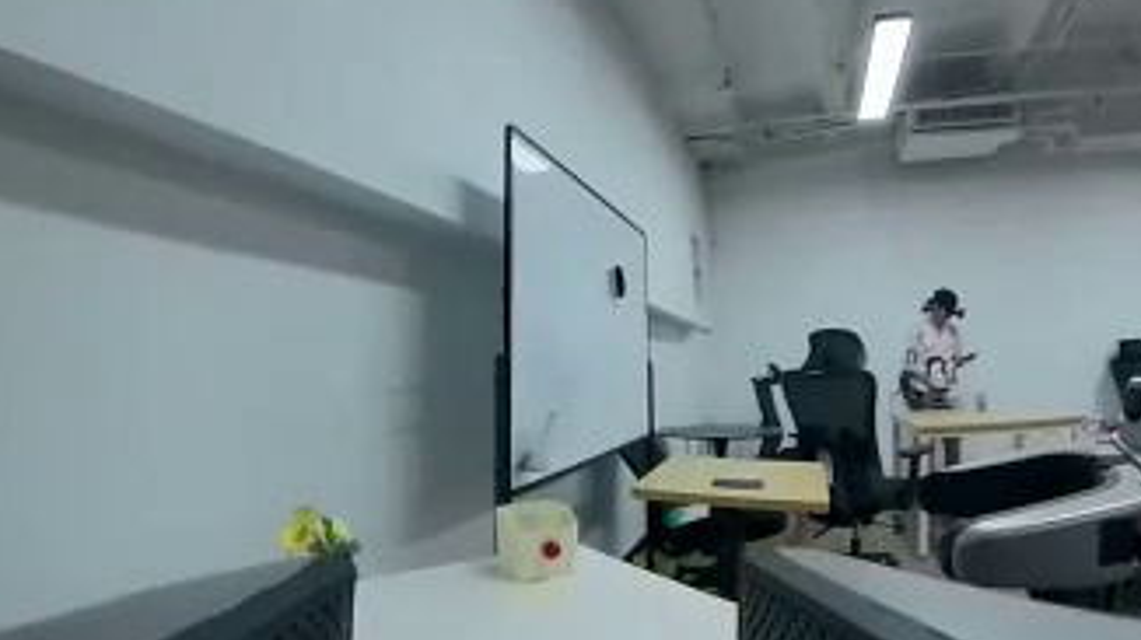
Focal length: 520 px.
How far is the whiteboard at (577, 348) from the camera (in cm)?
164.4
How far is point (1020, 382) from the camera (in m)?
3.389
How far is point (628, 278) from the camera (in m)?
2.125
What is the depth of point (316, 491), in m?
1.041
